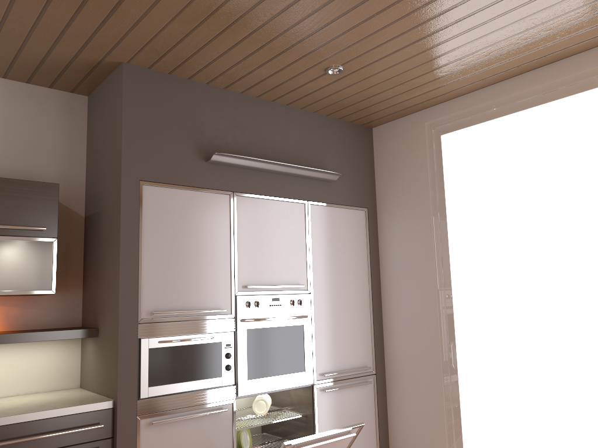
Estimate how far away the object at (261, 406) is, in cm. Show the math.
Endpoints: (261, 395), (261, 415)
Actual size ≈ 13.5 cm
Apparent size = 415 - 395 = 20 px
Focal length ≈ 520 px
Distance = focal length * actual size / apparent size = 520 * 13.5 / 20 = 351.0 cm
